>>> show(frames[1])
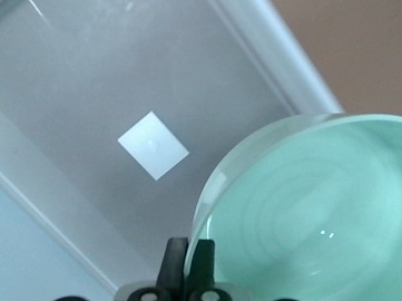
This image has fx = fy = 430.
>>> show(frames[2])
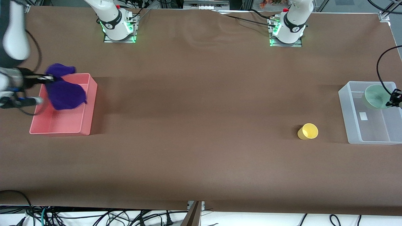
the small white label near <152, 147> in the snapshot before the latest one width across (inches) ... 1.8
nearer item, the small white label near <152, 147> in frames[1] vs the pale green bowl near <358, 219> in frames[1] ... pale green bowl
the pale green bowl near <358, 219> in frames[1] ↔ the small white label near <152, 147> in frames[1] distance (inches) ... 7.3
